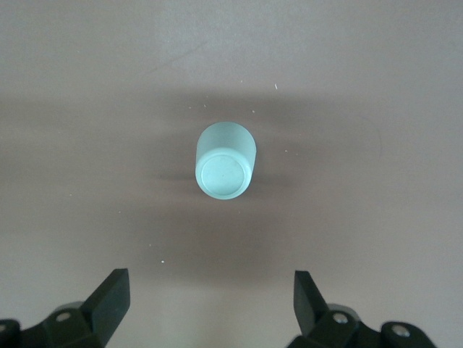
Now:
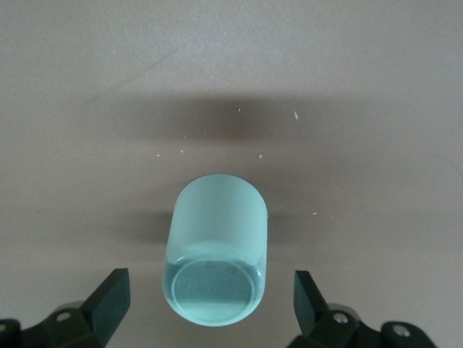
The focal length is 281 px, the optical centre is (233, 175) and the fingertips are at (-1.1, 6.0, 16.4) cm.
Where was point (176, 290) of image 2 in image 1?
[203, 174]
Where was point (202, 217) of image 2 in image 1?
[217, 140]
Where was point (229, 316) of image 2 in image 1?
[231, 192]
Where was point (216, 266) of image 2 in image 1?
[225, 160]
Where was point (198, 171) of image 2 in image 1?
[214, 119]
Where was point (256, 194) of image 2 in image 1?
[249, 135]
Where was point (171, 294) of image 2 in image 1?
[201, 176]
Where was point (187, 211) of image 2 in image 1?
[208, 137]
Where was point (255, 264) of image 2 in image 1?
[247, 162]
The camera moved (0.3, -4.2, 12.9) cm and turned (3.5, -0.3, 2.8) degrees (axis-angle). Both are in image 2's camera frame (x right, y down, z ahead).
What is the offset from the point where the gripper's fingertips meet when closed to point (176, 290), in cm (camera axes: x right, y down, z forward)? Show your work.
In image 1: (203, 174)
Lens distortion: small
With the camera's turn undone = (203, 174) rotated by (-3.5, 0.3, -2.8) degrees = (205, 193)
Shift in y = 193 - 290 = -97 px
Pixels from centre = 193 - 175 = 18 px
Depth = (focal length * move down - pixels from centre * move ahead) / shift = (281 * (-4.2) - 18 * 12.9) / (-97) = (-1180.2 - 232.2) / (-97) = -1412.4 / (-97) = 14.6 cm
Right of the camera = (x - centre x) * depth / focal length = (176 - 233) * 14.6 / 281 = -3.0 cm
Down from the camera = (y - centre y) * depth / focal length = (290 - 175) * 14.6 / 281 = 6.0 cm
From the fingertips = (right, down, depth) - fingertips = (-3.0, 6.0, 14.6) - (-1.1, 6.0, 16.4) = (-1.9, 0.0, -1.8) cm
Is that point where the fingertips would close? yes
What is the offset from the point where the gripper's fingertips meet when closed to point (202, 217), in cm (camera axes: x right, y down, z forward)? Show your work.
In image 1: (217, 140)
Lens distortion: small
With the camera's turn undone = (217, 140) rotated by (-3.5, 0.3, -2.8) degrees = (217, 158)
Shift in y = 158 - 217 = -59 px
Pixels from centre = 158 - 175 = -17 px
Depth = (focal length * move down - pixels from centre * move ahead) / shift = (281 * (-4.2) - (-17) * 12.9) / (-59) = (-1180.2 - (-219.3)) / (-59) = -960.9 / (-59) = 16.3 cm
Right of the camera = (x - centre x) * depth / focal length = (202 - 233) * 16.3 / 281 = -1.8 cm
Down from the camera = (y - centre y) * depth / focal length = (217 - 175) * 16.3 / 281 = 2.4 cm
From the fingertips = (right, down, depth) - fingertips = (-1.8, 2.4, 16.3) - (-1.1, 6.0, 16.4) = (-0.7, -3.6, -0.1) cm
Is that point where the fingertips would close? no
